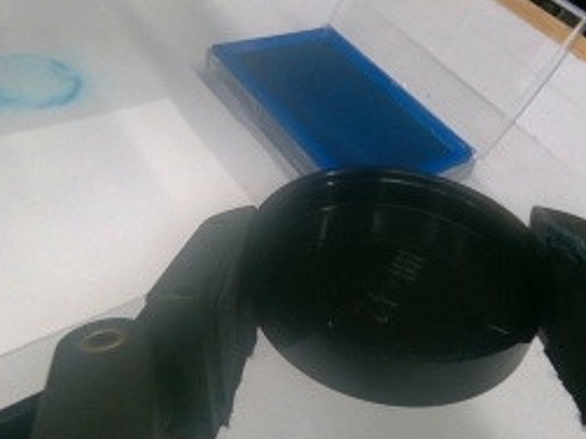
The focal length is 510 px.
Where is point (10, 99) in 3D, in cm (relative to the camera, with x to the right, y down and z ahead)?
(-13.2, -5.6, 25.6)

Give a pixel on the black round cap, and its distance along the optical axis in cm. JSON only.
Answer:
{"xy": [393, 281], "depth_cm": 8.6}

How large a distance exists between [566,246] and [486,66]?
8.71 inches

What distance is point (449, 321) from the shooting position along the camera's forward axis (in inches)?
3.12

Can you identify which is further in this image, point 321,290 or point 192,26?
point 192,26

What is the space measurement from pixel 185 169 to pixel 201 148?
1.7 centimetres

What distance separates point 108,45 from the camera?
29.8 cm

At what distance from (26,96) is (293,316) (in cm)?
23.3

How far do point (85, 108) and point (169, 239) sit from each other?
9.2 cm

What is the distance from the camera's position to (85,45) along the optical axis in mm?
294

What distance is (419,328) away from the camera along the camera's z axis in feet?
0.257

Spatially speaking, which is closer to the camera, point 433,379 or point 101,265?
point 433,379

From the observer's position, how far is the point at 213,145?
0.838ft

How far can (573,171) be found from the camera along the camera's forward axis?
292mm

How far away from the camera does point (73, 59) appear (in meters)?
0.284

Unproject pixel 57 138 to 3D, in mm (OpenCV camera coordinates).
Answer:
(-105, -36, 242)

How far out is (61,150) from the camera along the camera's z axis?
0.238 m

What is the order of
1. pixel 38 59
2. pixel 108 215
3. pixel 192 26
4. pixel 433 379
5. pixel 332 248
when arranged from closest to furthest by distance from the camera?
pixel 433 379 → pixel 332 248 → pixel 108 215 → pixel 38 59 → pixel 192 26
